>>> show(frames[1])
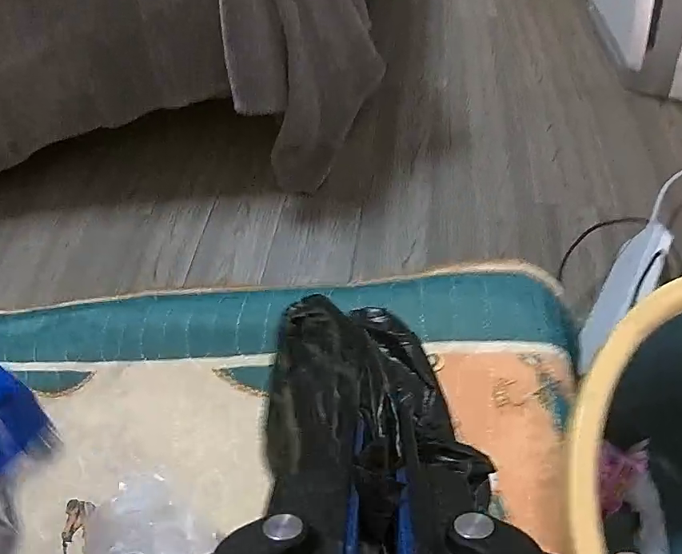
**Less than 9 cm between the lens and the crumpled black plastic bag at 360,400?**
no

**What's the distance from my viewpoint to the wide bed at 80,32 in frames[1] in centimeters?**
59.3

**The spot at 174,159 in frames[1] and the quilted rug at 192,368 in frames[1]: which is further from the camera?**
spot at 174,159 in frames[1]

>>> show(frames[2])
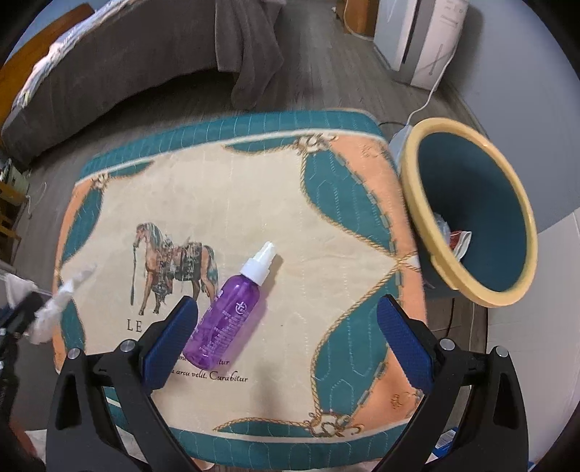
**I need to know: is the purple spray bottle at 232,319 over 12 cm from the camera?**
yes

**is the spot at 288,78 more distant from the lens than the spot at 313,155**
yes

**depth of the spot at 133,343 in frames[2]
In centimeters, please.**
6.3

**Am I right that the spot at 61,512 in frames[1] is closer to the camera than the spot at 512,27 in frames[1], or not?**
yes

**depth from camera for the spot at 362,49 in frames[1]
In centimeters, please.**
70.2

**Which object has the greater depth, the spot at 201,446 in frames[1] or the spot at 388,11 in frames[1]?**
spot at 388,11 in frames[1]

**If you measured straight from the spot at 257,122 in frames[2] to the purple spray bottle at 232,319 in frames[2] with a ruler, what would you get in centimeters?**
22.9

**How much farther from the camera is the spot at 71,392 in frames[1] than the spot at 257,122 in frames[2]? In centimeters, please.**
6.1

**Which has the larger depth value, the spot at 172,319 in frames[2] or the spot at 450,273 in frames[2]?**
spot at 450,273 in frames[2]

